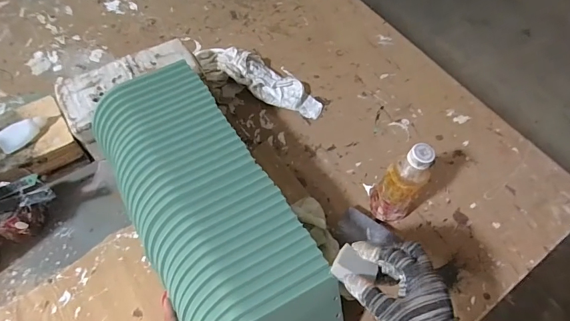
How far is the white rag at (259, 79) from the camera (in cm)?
70.3
